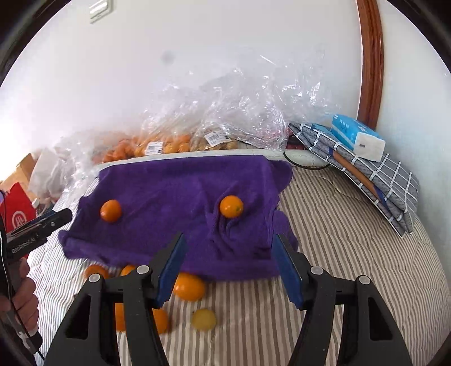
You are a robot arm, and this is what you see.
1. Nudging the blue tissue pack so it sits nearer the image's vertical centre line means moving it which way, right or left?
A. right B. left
B
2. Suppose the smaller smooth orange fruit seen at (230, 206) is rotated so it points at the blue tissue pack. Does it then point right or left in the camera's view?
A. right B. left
A
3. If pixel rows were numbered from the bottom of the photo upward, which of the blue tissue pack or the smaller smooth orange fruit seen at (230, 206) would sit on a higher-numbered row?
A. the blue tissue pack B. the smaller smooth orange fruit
A
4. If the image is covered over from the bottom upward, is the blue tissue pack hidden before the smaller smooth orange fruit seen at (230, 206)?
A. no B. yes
A
